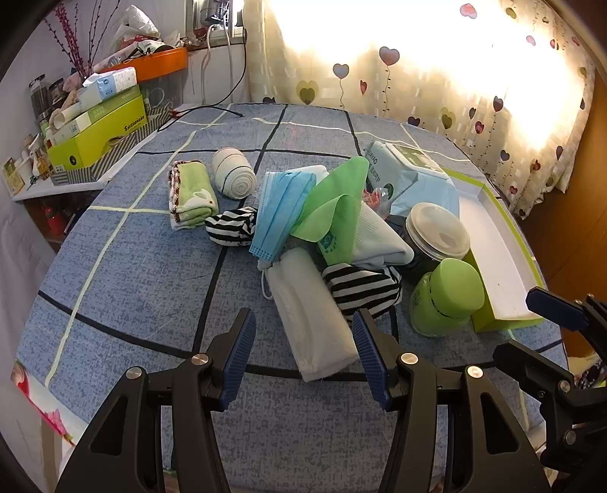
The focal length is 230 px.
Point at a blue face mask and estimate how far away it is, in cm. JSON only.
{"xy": [280, 208], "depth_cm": 19.2}
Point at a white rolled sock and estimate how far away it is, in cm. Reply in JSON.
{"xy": [233, 173], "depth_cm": 24.3}
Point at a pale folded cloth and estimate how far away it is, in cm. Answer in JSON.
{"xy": [375, 238], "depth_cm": 18.7}
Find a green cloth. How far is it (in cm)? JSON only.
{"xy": [333, 215], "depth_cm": 17.4}
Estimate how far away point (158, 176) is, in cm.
30.2
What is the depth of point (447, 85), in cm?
48.4
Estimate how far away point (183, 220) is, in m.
0.223
